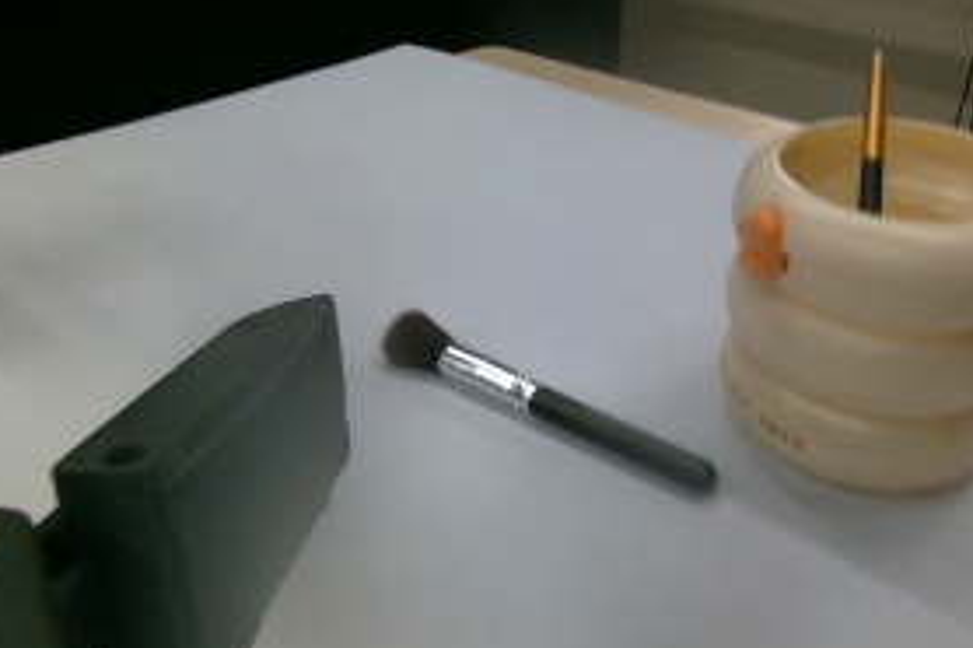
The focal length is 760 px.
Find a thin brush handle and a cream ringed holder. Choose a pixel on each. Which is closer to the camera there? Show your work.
Thin brush handle: at (873, 127), depth ≈ 26.3 cm
Cream ringed holder: at (894, 295), depth ≈ 20.6 cm
Depths: 20.6 < 26.3
Closer to the camera: cream ringed holder
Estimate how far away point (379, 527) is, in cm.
24.4
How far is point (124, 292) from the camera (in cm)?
36.2
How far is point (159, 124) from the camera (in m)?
0.55
